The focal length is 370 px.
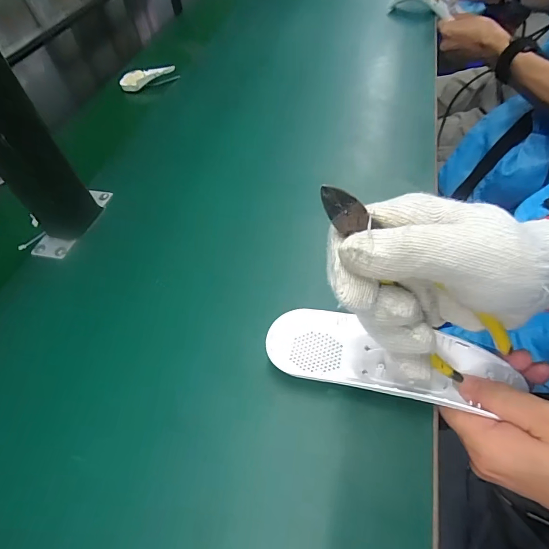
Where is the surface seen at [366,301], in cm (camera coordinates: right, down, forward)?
(4.9, 1.5, 19.8)

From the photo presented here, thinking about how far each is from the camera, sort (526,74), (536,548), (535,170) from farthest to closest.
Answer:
(535,170) → (526,74) → (536,548)

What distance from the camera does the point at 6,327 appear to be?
420 millimetres

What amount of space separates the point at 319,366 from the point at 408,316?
9.1cm

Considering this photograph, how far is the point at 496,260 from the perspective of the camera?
0.181 metres

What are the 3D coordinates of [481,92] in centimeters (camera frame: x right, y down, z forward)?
(43.1, -37.8, 77.2)

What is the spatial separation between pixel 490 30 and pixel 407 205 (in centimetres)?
60.0

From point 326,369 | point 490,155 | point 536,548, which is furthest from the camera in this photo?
point 490,155

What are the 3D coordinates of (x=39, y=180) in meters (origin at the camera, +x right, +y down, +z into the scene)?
(-0.208, -0.084, 0.329)

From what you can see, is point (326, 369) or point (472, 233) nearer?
point (472, 233)

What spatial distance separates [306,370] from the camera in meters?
0.269

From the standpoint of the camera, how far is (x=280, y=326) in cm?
27.8

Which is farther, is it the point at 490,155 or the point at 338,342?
the point at 490,155

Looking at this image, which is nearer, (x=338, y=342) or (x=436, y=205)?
(x=436, y=205)

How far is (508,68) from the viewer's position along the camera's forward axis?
0.609m

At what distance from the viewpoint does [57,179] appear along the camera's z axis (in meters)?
0.345

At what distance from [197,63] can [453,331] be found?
0.662 metres

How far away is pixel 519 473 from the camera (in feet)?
0.692

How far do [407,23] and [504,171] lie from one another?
327mm

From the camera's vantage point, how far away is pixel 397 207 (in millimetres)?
210

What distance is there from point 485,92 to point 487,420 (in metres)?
0.777

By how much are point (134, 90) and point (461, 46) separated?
564 millimetres

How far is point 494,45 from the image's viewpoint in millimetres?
603
